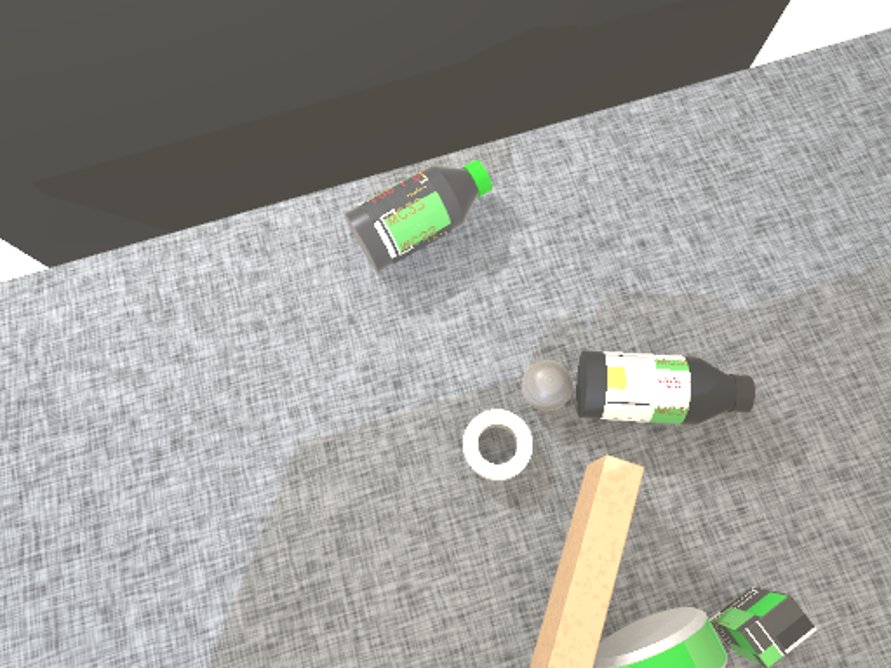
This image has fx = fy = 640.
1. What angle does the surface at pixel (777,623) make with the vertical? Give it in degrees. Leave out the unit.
90
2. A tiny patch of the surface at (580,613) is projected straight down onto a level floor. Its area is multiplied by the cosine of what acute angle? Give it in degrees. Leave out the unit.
0
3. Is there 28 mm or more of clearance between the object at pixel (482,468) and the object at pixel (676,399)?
Yes
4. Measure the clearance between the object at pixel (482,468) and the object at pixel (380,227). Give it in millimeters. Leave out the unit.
148
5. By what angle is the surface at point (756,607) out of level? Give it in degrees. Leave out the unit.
90
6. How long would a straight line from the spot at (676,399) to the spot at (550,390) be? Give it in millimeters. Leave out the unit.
92
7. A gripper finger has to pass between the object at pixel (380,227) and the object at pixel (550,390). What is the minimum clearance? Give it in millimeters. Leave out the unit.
136
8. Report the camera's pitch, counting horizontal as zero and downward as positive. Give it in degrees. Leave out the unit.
73
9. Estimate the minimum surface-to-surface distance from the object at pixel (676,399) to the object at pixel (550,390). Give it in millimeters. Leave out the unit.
6
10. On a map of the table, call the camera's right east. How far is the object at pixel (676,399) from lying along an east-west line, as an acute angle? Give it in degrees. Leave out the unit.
4
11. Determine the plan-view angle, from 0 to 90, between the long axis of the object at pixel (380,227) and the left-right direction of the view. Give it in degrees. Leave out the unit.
31
